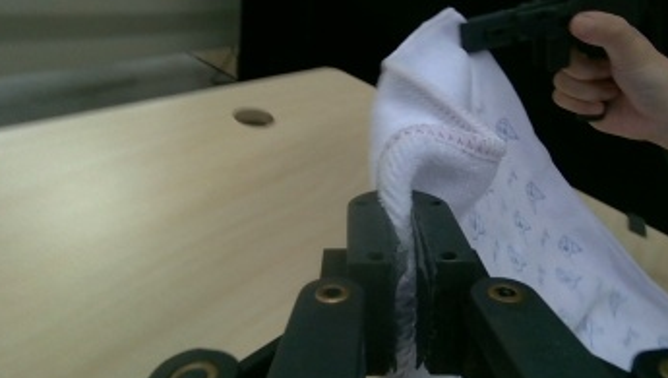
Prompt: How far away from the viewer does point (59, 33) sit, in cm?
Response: 135.8

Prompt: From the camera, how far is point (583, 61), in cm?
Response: 30.6

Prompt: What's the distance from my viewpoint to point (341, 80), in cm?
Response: 68.7

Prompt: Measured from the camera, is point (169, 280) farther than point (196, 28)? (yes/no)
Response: No

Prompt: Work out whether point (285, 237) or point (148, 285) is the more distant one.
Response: point (285, 237)

